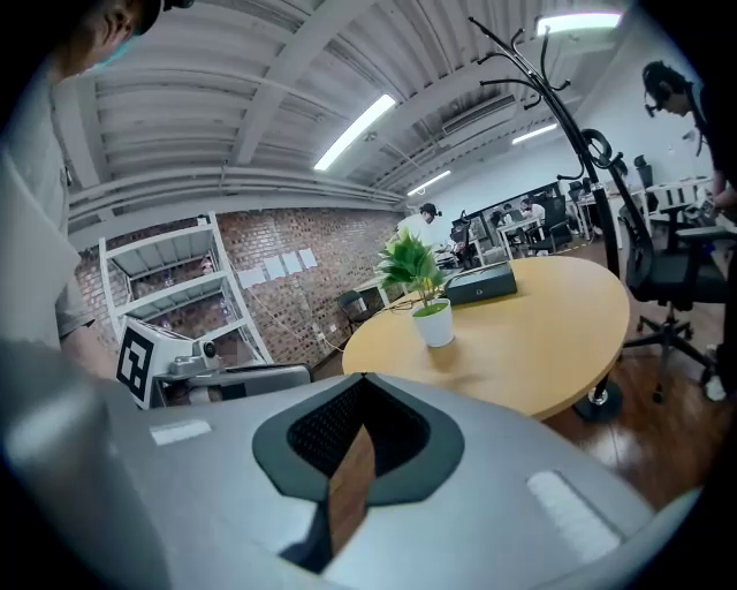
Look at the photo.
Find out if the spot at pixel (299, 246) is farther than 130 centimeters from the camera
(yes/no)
yes
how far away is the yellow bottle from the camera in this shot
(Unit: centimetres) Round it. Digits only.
no yellow bottle in view
